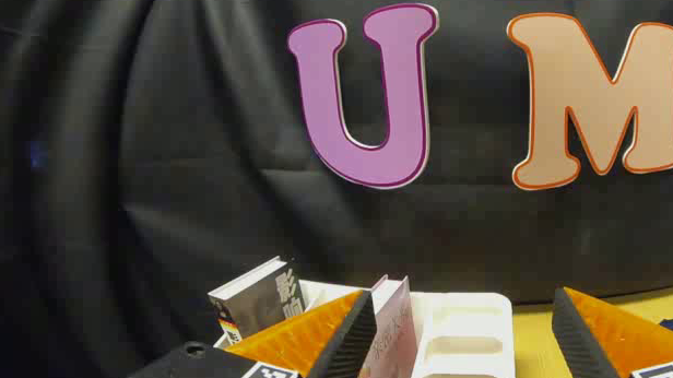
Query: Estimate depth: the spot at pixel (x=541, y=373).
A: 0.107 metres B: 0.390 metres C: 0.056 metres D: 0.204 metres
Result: B
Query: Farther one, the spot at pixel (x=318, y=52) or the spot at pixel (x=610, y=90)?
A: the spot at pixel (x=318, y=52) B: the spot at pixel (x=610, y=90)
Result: A
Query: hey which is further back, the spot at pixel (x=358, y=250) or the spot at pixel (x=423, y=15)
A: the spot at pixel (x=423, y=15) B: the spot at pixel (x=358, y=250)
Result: B
